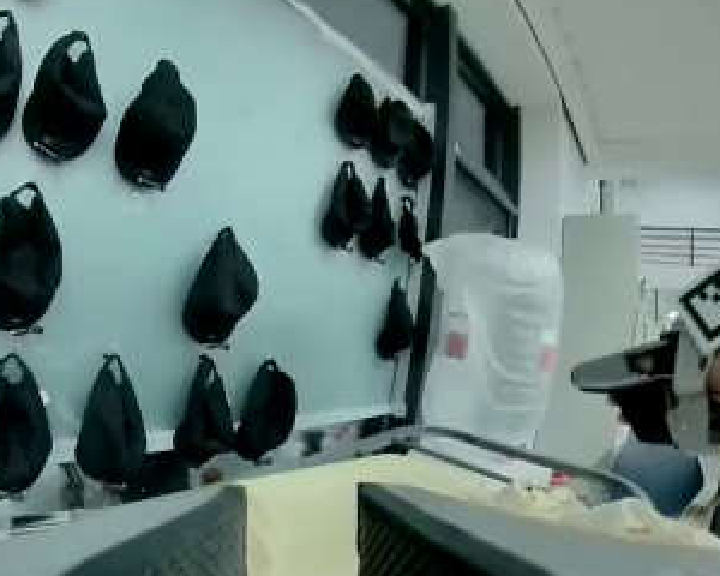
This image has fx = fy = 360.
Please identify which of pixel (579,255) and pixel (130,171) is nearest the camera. pixel (130,171)
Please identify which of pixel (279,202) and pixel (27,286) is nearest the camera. pixel (27,286)
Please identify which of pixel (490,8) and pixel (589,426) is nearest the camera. pixel (490,8)
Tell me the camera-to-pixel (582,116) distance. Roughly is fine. approximately 2.5 metres
